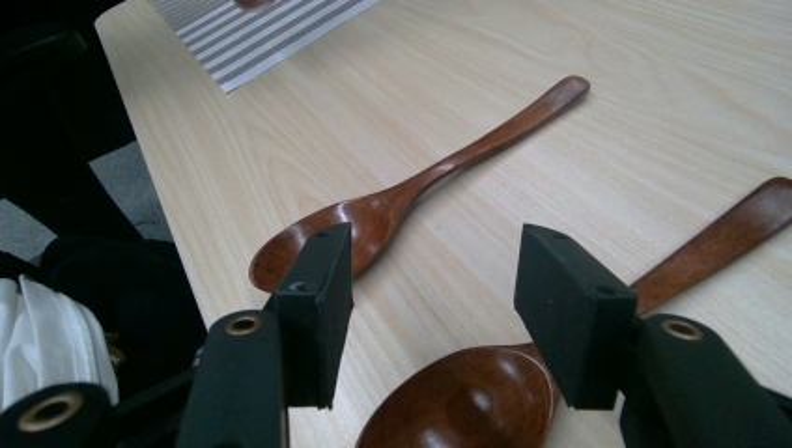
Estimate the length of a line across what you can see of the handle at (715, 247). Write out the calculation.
Real size ≈ 1.4 cm
Opposite edges: (703, 232), (728, 264)
Apparent size = √((728 - 703)² + (264 - 232)²) = 41 px
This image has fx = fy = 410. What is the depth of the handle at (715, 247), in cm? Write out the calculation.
Depth = focal length · real size / apparent size = 410 · 1.4 / 41 = 14.0 cm
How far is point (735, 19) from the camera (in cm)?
21.1
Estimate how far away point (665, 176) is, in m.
0.17
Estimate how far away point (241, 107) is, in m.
0.28
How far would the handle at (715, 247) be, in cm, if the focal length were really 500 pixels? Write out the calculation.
Depth = focal length · real size / apparent size = 500 · 1.4 / 41 = 17.1 cm
